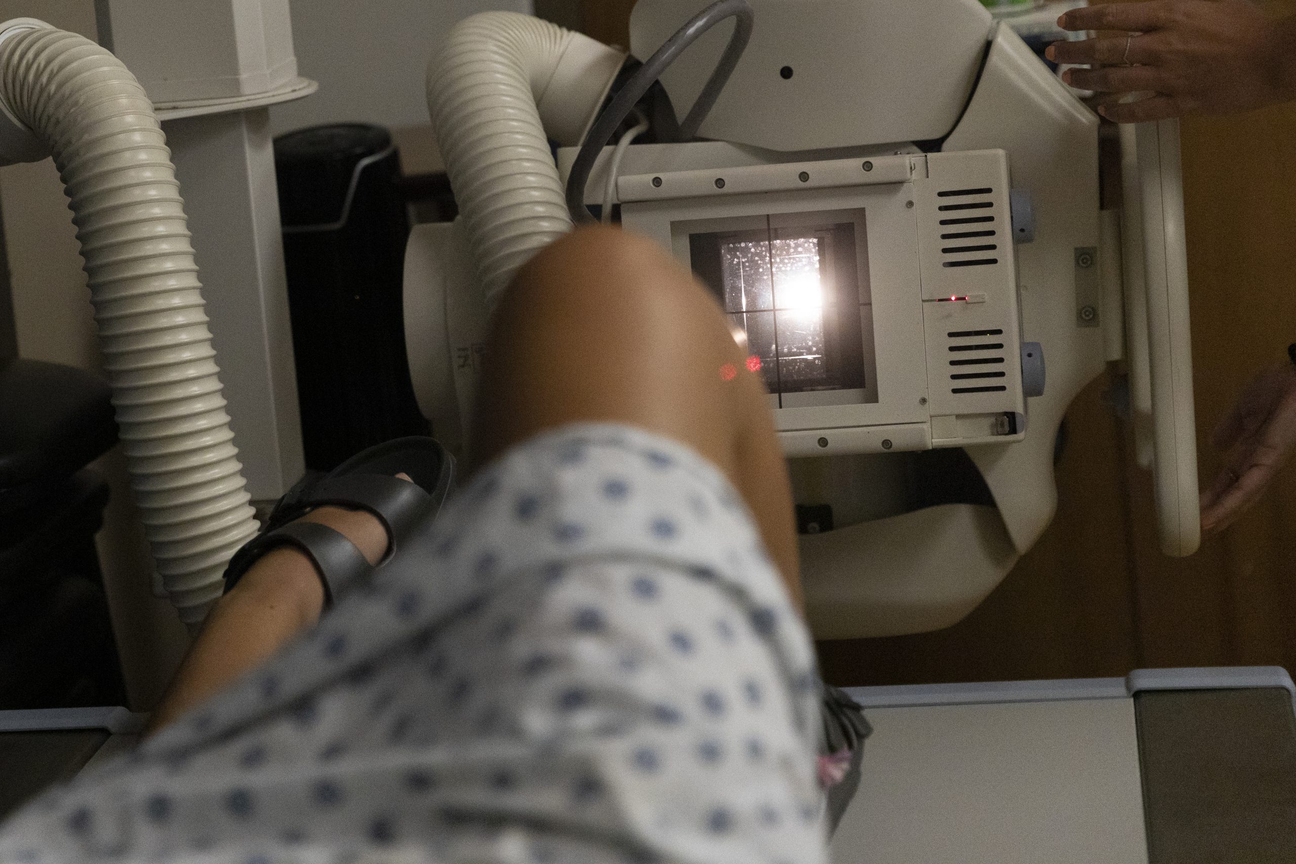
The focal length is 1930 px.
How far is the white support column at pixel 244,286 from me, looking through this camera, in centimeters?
184.2 cm
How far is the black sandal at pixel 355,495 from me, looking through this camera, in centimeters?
158.3 cm
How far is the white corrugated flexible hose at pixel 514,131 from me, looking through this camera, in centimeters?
165.6 cm
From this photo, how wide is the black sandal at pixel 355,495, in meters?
0.084 m
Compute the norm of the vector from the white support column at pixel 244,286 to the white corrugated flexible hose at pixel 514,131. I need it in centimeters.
35.0 cm
